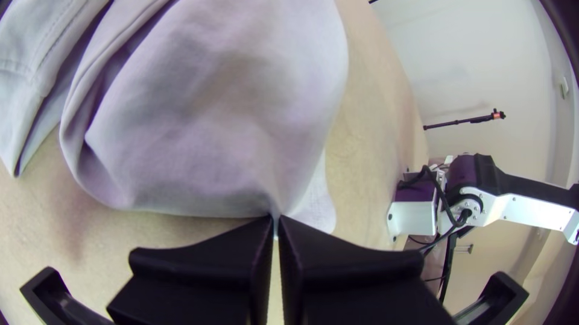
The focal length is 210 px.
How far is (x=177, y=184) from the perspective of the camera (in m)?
0.085

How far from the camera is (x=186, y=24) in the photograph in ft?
0.274

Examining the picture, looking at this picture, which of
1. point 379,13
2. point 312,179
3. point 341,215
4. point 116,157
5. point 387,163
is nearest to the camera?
point 116,157

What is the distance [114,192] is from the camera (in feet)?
0.226

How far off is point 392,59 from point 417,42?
1261mm

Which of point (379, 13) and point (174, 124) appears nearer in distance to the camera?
point (174, 124)

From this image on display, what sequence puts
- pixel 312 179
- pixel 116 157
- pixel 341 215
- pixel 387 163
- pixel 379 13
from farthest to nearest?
1. pixel 379 13
2. pixel 387 163
3. pixel 341 215
4. pixel 312 179
5. pixel 116 157

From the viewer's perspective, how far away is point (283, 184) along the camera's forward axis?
0.390ft

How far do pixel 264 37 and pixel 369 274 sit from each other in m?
0.136

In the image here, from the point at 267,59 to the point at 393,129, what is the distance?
0.211m

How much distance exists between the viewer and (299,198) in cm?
12.9

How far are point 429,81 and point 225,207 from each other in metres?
1.753

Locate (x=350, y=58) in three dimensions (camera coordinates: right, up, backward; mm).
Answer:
(79, 115, -193)

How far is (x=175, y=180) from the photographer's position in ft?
0.277

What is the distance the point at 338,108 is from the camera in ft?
0.542

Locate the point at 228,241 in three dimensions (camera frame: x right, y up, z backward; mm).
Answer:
(-15, -24, -62)

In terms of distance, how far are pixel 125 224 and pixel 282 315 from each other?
0.377 ft

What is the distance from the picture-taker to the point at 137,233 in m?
0.073

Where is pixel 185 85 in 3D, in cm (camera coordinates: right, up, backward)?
(-4.4, 3.9, -8.9)

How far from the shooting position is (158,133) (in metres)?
0.083

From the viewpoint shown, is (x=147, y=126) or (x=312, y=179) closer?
(x=147, y=126)

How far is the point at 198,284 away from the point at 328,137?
13.8 cm

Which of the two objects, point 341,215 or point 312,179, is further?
point 341,215
